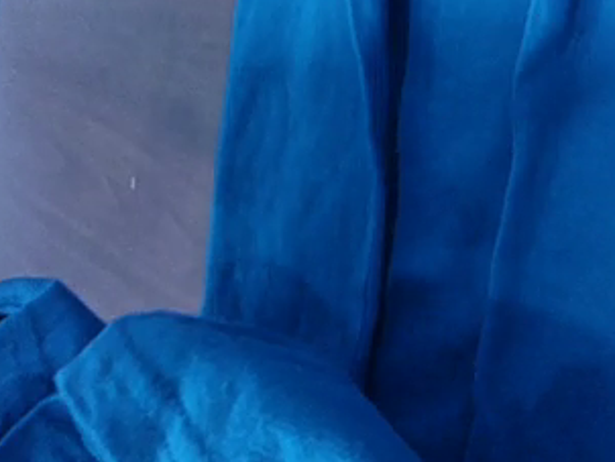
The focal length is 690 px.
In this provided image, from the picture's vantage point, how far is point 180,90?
32.9 centimetres

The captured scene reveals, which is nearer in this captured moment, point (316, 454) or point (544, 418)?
point (316, 454)

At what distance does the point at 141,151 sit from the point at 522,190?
0.238 metres

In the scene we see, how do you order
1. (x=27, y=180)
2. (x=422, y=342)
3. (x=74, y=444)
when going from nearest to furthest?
(x=74, y=444) < (x=422, y=342) < (x=27, y=180)

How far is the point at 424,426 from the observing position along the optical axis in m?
0.212

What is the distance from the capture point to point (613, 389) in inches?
6.33

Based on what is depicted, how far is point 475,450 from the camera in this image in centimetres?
19.4

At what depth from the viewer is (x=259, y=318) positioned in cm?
26.8

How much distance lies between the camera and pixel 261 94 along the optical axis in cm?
26.2

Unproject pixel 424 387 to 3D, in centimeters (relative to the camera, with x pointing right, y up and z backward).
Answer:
(3.7, -5.0, -21.3)

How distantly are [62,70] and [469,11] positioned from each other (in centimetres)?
35.2

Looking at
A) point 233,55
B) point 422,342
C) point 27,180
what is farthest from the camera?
point 27,180

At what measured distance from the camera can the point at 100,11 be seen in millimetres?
406

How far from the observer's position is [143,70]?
0.361 m

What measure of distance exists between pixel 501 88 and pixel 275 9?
0.104 metres

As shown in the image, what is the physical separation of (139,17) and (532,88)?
0.258 meters

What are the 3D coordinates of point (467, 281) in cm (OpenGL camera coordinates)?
(4.7, -1.5, -20.0)

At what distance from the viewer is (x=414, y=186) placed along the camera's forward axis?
21.3 cm

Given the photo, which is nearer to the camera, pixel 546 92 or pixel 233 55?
pixel 546 92

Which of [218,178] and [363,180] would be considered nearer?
[363,180]

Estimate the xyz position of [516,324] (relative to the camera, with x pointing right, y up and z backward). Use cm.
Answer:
(5.7, -2.6, -18.4)

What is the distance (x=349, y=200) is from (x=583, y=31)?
9.6cm

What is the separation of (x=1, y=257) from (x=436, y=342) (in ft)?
1.695
